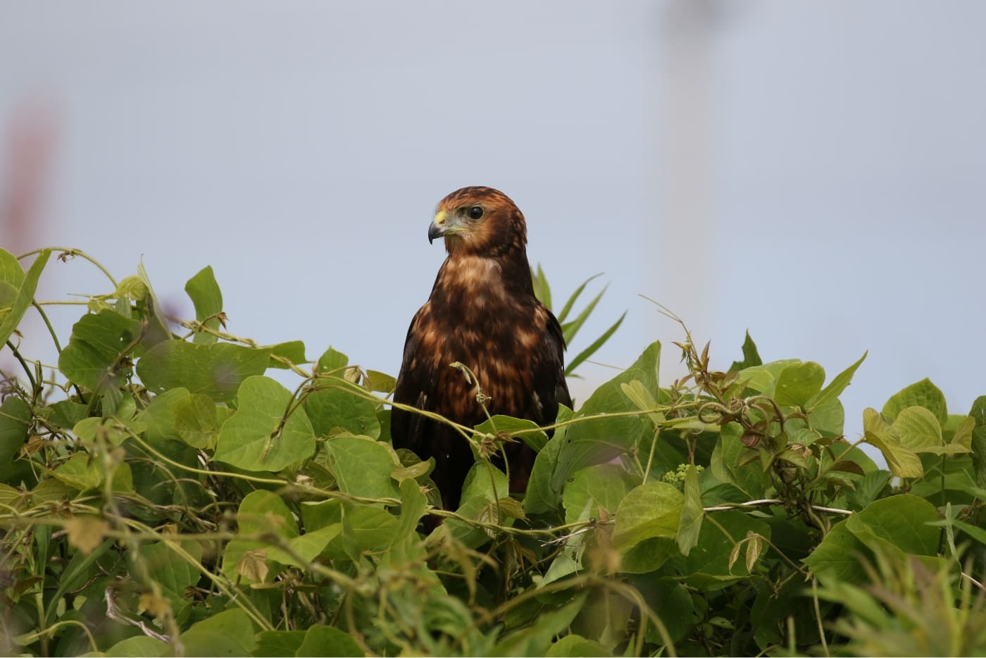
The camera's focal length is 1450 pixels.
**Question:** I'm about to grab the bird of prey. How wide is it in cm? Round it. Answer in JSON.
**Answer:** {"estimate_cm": 17}

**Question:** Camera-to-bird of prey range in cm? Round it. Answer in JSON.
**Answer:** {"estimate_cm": 160}

